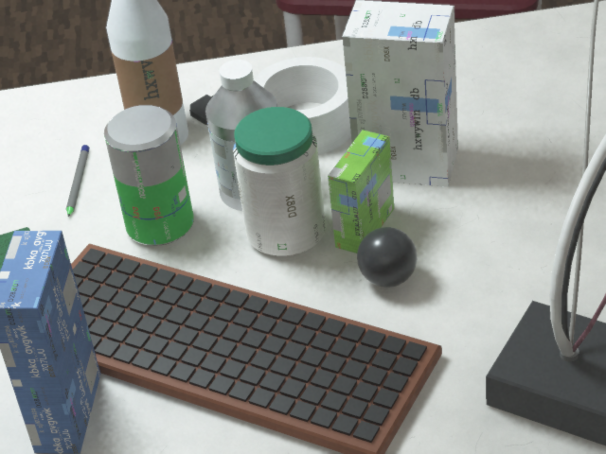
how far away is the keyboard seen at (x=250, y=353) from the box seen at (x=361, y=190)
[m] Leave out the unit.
0.18
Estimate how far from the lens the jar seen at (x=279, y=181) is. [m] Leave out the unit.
1.30
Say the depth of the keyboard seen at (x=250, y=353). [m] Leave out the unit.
1.25
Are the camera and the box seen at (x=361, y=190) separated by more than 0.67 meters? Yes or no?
Yes
